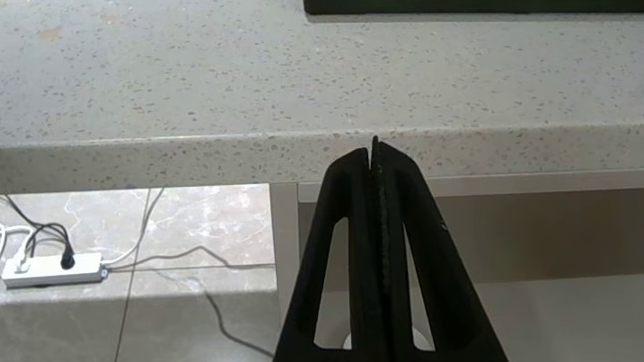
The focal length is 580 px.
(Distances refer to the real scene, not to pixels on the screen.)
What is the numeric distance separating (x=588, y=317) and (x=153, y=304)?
86.4 centimetres

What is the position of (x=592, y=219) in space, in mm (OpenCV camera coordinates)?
(376, 54, 798)

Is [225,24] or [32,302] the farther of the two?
[32,302]

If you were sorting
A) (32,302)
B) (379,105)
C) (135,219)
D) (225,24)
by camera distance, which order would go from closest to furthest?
1. (379,105)
2. (225,24)
3. (32,302)
4. (135,219)

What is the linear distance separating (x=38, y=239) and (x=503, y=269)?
42.77 inches

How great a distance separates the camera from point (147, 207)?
1.41m

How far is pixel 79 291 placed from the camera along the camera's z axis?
1.24 m

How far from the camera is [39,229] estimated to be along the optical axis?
4.505 feet

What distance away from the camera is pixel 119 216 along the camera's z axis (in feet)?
4.58

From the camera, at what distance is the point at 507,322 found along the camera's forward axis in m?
0.68

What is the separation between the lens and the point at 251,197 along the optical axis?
1.43 metres

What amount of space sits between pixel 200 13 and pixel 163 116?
0.436 feet

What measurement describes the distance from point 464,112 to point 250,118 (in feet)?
0.43

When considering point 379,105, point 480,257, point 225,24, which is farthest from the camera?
point 480,257

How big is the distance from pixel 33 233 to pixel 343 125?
4.063ft

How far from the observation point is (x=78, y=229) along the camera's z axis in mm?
1371

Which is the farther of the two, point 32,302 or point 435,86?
point 32,302

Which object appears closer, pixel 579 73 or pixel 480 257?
pixel 579 73

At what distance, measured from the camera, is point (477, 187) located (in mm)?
378

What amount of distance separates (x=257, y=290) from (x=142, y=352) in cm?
26.1

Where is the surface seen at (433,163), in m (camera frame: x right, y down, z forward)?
(0.070, -0.011, 0.360)

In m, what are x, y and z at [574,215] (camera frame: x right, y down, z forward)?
(0.353, 0.048, 0.804)

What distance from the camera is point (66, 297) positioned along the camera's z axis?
123.1cm
